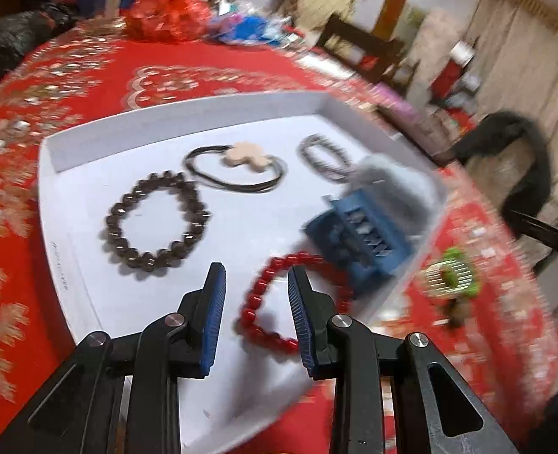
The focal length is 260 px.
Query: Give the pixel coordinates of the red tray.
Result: No red tray visible
Query: Give the pixel coordinates of a beige charm.
Result: x=247, y=153
Query: Tell me the distance from the viewpoint to the surface at x=386, y=234.
Result: 14.4 cm
Query: The surface at x=444, y=136 — depth?
Result: 215.4 cm
